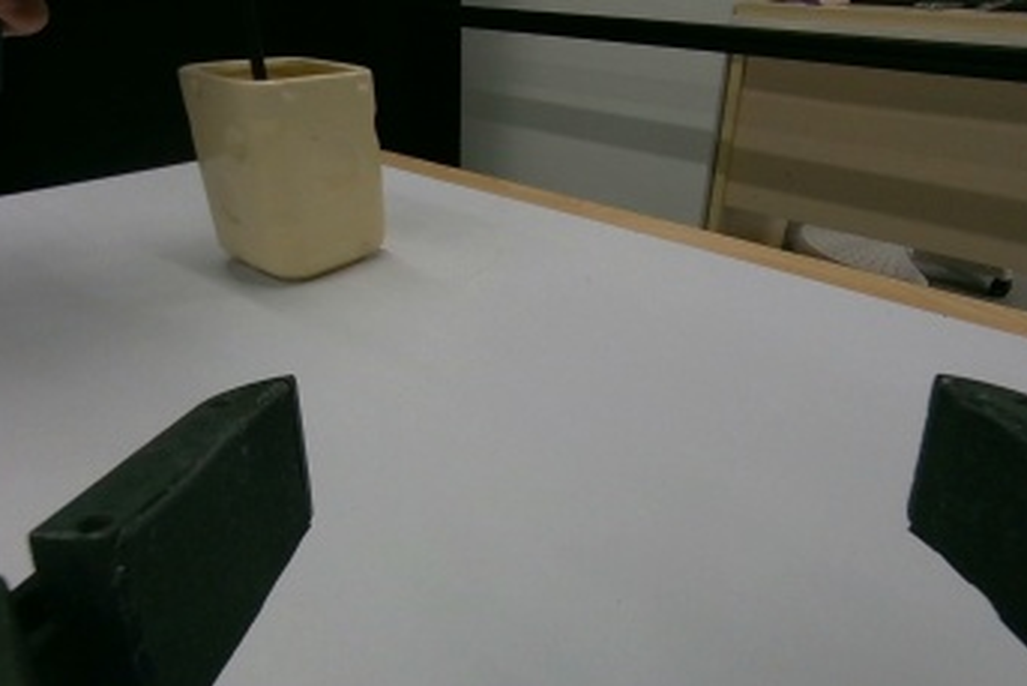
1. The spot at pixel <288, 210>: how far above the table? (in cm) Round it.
4
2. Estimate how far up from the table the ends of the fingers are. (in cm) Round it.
9
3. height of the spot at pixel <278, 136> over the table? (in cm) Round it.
8
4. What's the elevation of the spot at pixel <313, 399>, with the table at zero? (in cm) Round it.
0
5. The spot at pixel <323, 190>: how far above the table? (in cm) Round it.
5
